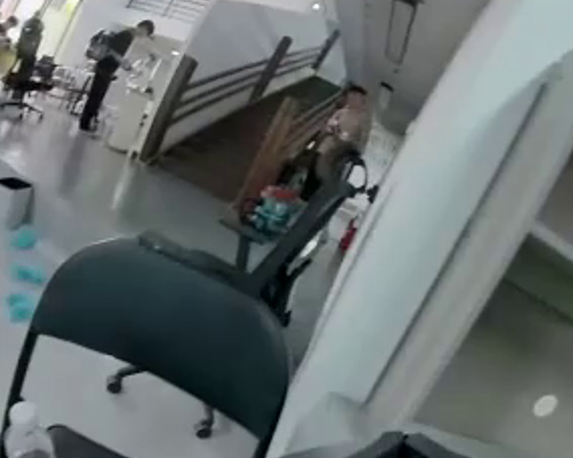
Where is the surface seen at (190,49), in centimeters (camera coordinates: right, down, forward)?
(-110.8, -191.0, 329.9)

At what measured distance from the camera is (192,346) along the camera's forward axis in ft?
1.454

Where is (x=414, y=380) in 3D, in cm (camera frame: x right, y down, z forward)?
(12.9, 16.2, 27.8)

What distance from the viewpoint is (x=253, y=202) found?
2996 mm

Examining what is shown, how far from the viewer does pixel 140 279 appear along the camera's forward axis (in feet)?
1.527

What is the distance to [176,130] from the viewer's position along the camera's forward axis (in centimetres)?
369.6

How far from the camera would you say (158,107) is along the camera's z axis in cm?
332.1

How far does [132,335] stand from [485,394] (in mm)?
556

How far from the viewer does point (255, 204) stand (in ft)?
9.822

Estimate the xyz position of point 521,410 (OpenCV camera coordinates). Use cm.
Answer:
(37.8, 30.4, 34.4)

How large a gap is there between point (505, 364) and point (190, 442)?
1.086 m

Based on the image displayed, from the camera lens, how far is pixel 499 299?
34.2 cm

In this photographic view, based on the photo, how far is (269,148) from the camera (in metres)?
3.269

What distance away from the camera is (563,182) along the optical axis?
306 millimetres

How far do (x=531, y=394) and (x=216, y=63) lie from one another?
426.6 centimetres

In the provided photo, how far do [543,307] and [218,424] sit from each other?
1.183 metres
